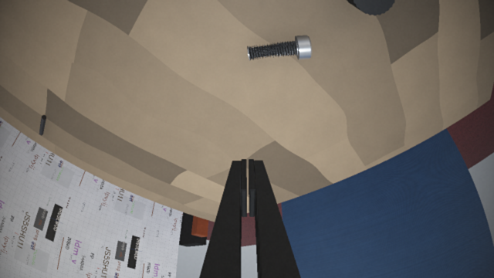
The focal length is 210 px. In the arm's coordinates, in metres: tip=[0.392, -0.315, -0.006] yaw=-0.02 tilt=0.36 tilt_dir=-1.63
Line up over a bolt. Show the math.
Bolt: pixel (283, 49)
Spot straight below the gripper: (247, 77)
Gap right in the picture ≈ 0.021 m
Gap up in the picture ≈ 0.029 m
Picture right, in the arm's axes = (cos(yaw), sin(yaw)) = (cos(-0.02), sin(-0.02)) = (1.000, -0.020)
Picture up, in the arm's axes = (-sin(yaw), cos(yaw)) = (0.020, 1.000)
Move = gap right × picture right + gap up × picture up = 0.021 × (1.000, -0.020) + 0.029 × (0.020, 1.000) = (0.022, 0.029) m
Goal = tip + move = (0.392, -0.315) + (0.022, 0.029) = (0.414, -0.286) m
Distance to move = √(0.022² + 0.029²) = 0.036 m
Already lined up (within 0.02 m)? 0.036 ≥ 0.02, so no
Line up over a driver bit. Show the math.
Driver bit: pixel (42, 124)
Spot straight below the gripper: (247, 77)
Gap right in the picture ≈ -0.256 m
Gap up in the picture ≈ -0.035 m
Picture right, in the arm's axes = (cos(yaw), sin(yaw)) = (cos(-0.02), sin(-0.02)) = (1.000, -0.020)
Picture up, in the arm's axes = (-sin(yaw), cos(yaw)) = (0.020, 1.000)
Move = gap right × picture right + gap up × picture up = -0.256 × (1.000, -0.020) + (-0.035) × (0.020, 1.000) = (-0.257, -0.030) m
Goal = tip + move = (0.392, -0.315) + (-0.257, -0.030) = (0.135, -0.345) m
Distance to move = √((-0.257)² + (-0.030)²) = 0.259 m
Already lined up (within 0.02 m)? 0.259 ≥ 0.02, so no
